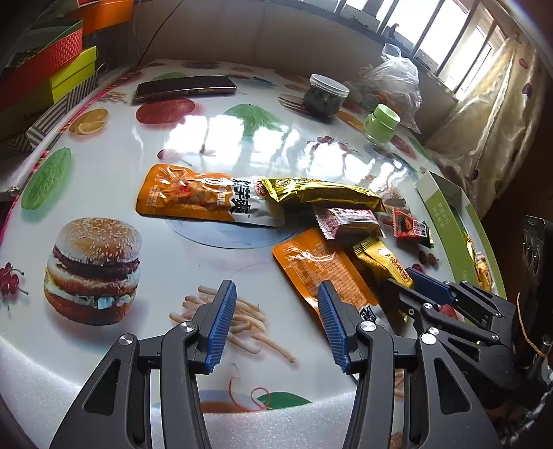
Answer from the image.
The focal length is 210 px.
Scanning the photo from top to bottom, do you reach the orange packet at [310, 259] after the yellow packet at [292, 190]? -> Yes.
To drag a cursor across this photo from the green-lidded jar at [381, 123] to the yellow packet at [292, 190], which way would you move the mouse, right or left? -> Left.
After exchanging the positions of the yellow packet at [292, 190] and the green-lidded jar, would the camera see the green-lidded jar as the nearer of the two? -> Yes.
If the yellow packet at [292, 190] is to end up where the green-lidded jar is now, must it go left or right in the camera view? -> Right.
If the gripper traveled in a straight line from the camera to each object, which trip would be longer, the green-lidded jar or the yellow packet at [292, 190]? -> The green-lidded jar.
Relative to the plastic bag at [390, 83], is steering to the right a move away from or toward it? -> Toward.
